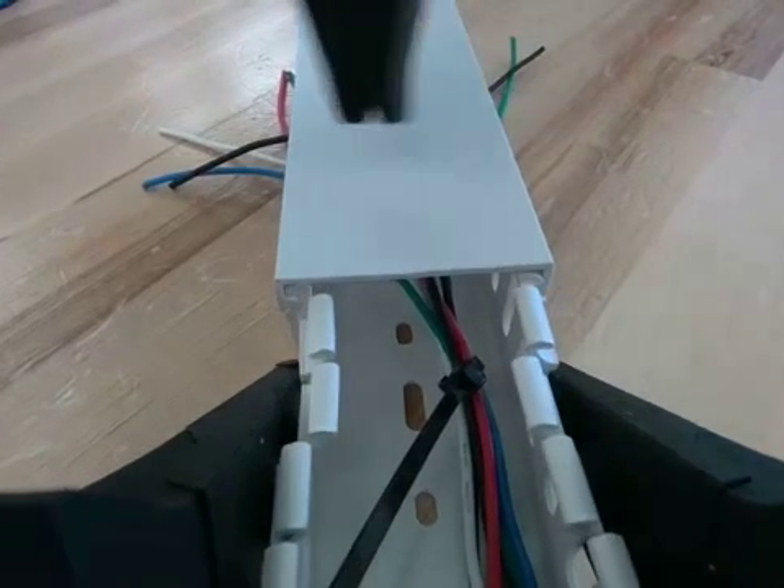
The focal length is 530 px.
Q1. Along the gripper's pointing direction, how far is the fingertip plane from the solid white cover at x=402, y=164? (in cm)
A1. 2.3 cm

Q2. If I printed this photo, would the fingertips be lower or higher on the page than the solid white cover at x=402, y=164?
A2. Lower

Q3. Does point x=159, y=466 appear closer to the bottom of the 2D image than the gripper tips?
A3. Yes

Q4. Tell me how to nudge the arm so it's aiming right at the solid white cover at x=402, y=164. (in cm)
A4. Left 0.6 cm / up 4.3 cm

